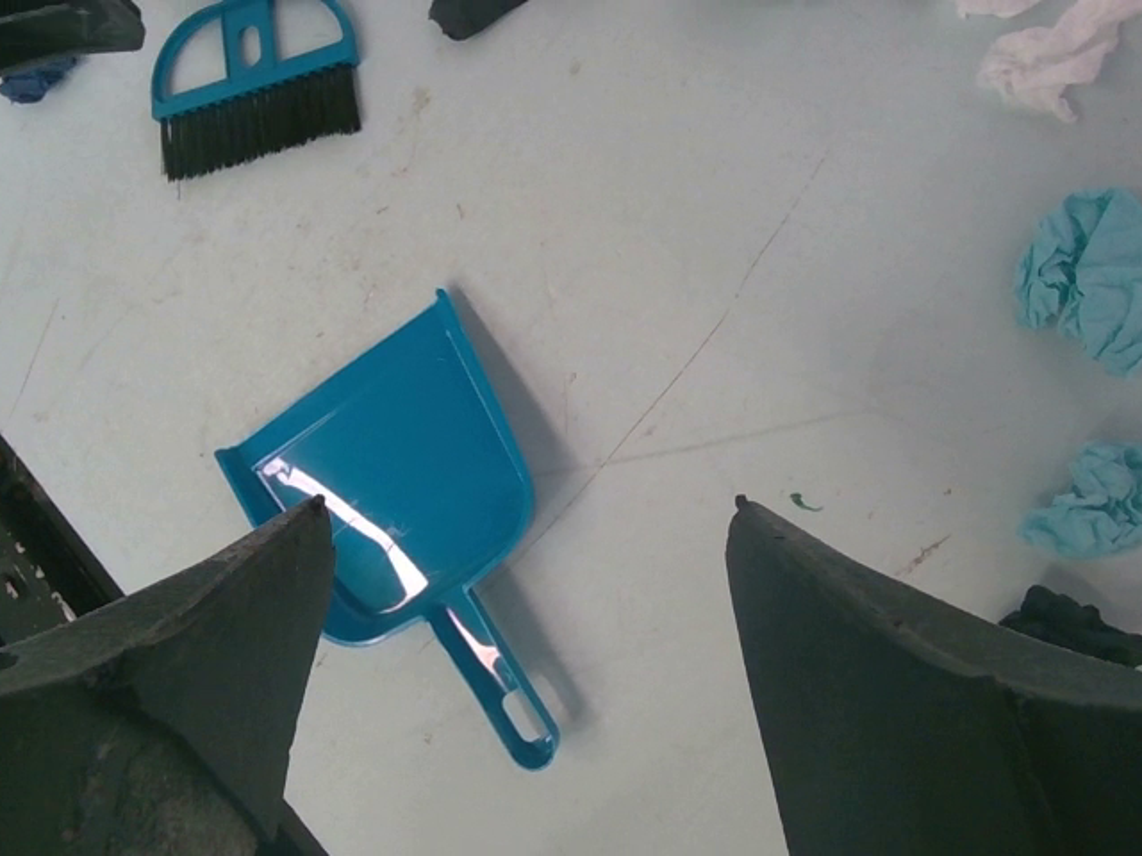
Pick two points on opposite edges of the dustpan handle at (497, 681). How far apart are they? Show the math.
Physical size ≈ 7.5 cm
Opposite edges: (446, 599), (548, 763)
Size in pixels = √((548 - 446)² + (763 - 599)²) = 193 px
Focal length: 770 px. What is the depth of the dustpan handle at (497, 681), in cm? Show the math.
Distance from the camera = focal length × physical size / size in pixels = 770 × 7.5 / 193 = 29.9 cm
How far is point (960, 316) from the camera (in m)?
0.28
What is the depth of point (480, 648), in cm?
31.5
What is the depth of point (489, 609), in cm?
32.2
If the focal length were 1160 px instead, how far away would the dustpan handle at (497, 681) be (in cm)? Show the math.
Distance from the camera = focal length × physical size / size in pixels = 1160 × 7.5 / 193 = 45.1 cm
